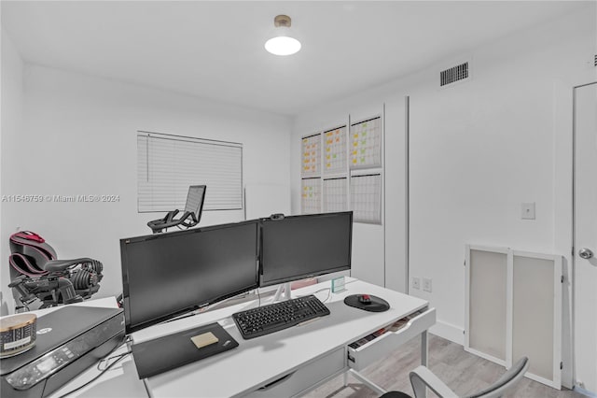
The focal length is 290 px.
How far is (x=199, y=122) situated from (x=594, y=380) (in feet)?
14.8

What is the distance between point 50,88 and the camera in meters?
2.99

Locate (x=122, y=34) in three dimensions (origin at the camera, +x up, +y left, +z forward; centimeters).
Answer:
(133, 142, 236)

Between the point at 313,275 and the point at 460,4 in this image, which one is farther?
the point at 460,4

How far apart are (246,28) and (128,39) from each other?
1035 mm

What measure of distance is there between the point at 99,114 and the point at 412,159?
3491 mm

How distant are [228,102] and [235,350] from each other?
3640 mm

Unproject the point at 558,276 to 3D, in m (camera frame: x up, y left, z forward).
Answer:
(-0.56, -1.88, 2.10)

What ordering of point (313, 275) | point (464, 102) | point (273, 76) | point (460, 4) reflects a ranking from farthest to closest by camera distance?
1. point (273, 76)
2. point (464, 102)
3. point (460, 4)
4. point (313, 275)

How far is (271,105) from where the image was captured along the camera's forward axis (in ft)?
14.0

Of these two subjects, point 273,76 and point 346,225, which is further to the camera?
point 273,76

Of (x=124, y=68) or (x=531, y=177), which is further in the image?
(x=124, y=68)

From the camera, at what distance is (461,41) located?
8.20ft

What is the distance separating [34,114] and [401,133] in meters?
3.80

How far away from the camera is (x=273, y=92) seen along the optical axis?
3.73 metres

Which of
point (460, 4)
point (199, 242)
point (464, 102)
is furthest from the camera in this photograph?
point (464, 102)

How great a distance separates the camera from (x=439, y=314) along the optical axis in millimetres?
2885

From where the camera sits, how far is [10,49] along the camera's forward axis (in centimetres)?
247

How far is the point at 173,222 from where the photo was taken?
2422 mm

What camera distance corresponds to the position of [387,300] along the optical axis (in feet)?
5.66

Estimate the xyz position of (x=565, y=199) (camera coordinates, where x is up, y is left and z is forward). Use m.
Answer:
(0.00, -1.94, 2.11)

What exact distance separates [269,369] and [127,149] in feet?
10.7

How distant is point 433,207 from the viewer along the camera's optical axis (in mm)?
2943
